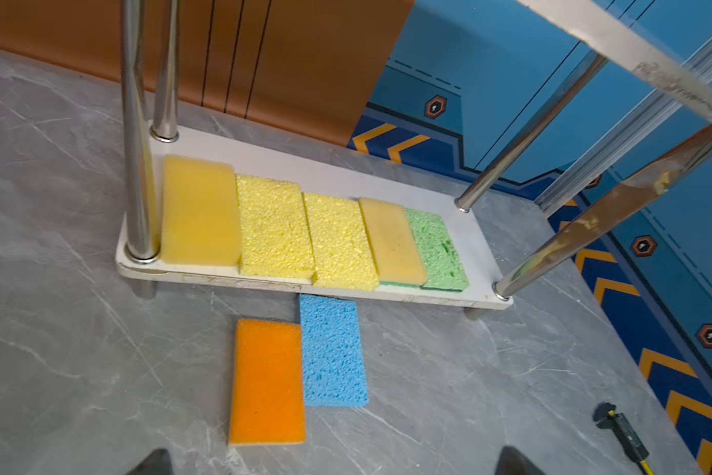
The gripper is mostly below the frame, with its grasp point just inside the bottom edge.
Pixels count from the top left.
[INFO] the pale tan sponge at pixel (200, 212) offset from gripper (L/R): 12.5 cm to the left
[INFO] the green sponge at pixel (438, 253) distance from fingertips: 39.4 cm
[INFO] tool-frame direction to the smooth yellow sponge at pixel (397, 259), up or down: Down
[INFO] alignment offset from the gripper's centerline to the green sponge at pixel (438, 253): 14.2 cm to the right, 9.5 cm down
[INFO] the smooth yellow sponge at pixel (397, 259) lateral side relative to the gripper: Right
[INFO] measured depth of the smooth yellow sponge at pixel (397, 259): 41.4 cm
